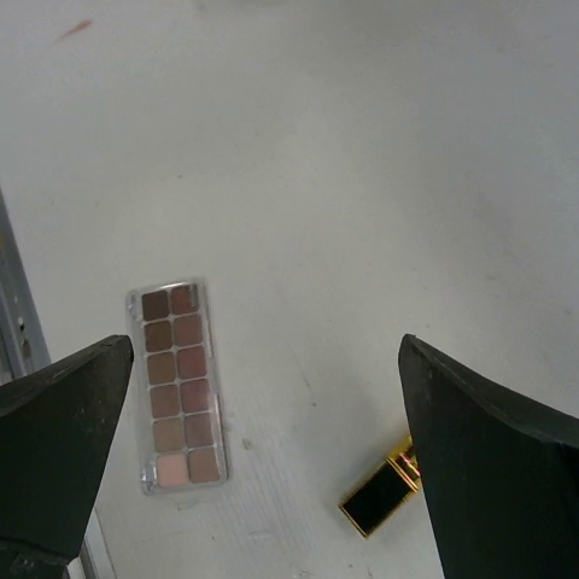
**Question:** How long would the brown eyeshadow palette @ (180, 421) be if I held it up to a ruler in mm? Just the number.
**Answer:** 129

